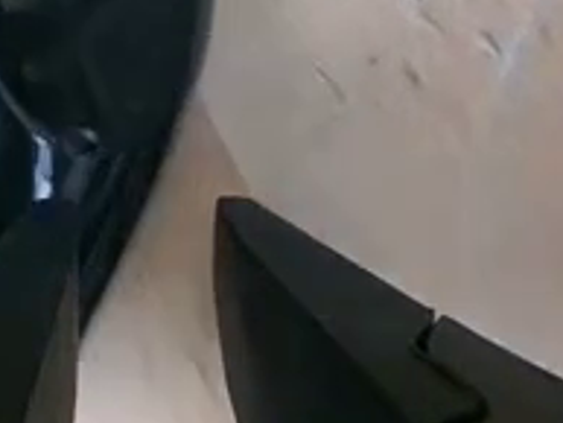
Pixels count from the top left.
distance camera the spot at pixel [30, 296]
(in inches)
3.1 inches

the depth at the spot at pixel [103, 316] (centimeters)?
13.0 centimeters

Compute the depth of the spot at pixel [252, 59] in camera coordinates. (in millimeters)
110 millimeters

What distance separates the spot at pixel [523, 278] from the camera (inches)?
4.1 inches

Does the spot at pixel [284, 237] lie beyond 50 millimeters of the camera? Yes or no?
yes

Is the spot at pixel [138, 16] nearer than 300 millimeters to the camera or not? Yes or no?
yes

